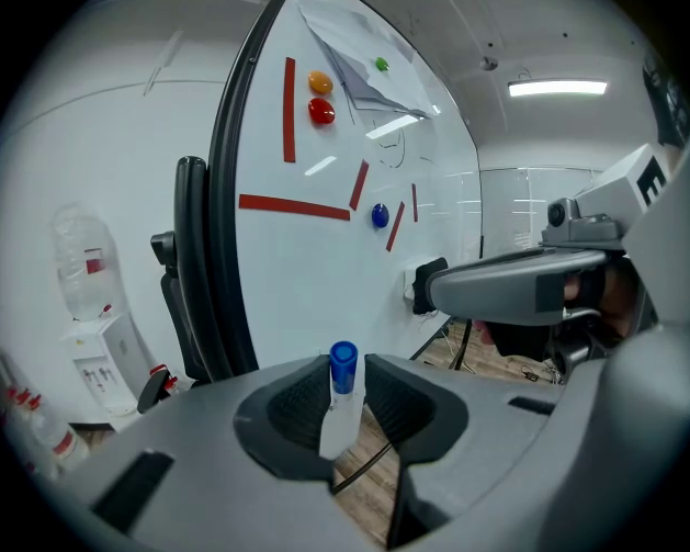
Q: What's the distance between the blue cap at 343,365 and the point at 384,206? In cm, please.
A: 17.4 cm.
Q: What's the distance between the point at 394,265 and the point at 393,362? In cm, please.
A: 16.3 cm.
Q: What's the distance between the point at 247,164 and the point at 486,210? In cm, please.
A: 320.0 cm.
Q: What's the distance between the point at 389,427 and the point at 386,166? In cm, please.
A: 26.8 cm.
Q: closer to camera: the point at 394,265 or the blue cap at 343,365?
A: The blue cap at 343,365.
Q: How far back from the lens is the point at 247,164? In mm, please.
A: 100 mm.
